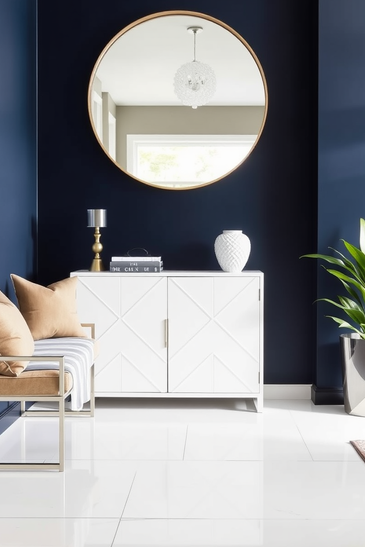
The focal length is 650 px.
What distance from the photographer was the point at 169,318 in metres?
3.89

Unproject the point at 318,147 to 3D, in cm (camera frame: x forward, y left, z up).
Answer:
(405, -85, 79)

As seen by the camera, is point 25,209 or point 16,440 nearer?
point 16,440

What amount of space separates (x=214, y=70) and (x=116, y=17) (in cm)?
72

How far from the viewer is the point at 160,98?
4.23 meters

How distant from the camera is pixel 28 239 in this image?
13.6ft

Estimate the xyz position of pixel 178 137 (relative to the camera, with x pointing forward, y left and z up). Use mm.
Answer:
(4236, 29, 882)

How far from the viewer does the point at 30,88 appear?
4141 mm

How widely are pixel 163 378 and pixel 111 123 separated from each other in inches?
66.2

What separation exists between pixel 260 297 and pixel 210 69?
1.53 m

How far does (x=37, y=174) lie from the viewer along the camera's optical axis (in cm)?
434

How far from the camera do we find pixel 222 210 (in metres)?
4.30

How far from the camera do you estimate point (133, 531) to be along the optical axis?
220 cm

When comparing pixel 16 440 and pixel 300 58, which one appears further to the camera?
pixel 300 58

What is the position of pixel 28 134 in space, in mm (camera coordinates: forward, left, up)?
(4103, 962, 870)

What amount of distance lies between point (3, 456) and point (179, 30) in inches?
110

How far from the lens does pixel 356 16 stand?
4.03m

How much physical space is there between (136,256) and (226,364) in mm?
957

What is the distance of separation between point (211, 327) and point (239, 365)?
0.93ft

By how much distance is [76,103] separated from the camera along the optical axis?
14.1 ft
